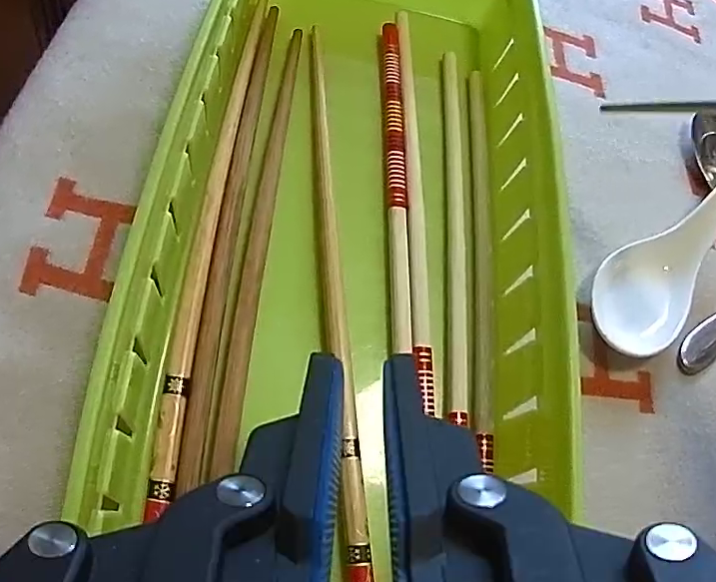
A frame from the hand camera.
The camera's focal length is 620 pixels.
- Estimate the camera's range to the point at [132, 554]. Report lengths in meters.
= 0.076
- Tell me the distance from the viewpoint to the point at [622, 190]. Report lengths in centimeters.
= 24.6
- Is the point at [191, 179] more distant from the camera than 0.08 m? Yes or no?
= Yes
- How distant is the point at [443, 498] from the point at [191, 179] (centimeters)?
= 13.5
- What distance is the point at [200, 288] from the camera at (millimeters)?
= 182
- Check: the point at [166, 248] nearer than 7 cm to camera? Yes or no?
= No
